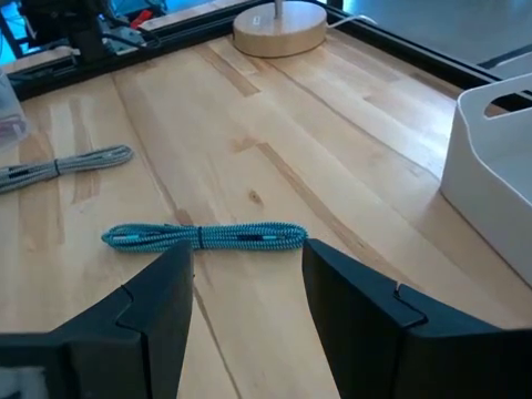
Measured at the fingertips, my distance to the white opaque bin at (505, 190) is two hundred fifteen millimetres.
